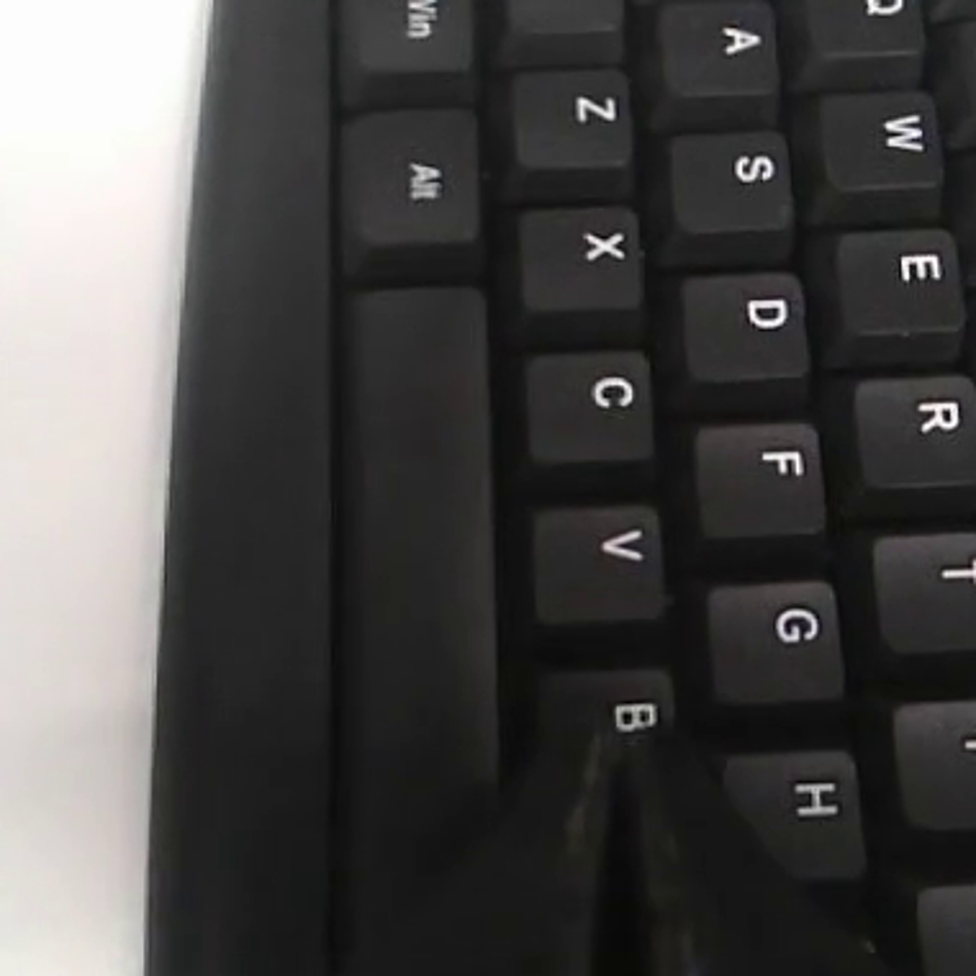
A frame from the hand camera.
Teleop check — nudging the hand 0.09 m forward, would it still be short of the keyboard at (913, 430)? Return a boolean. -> False
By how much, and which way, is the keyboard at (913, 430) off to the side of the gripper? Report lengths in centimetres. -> right: 3.5
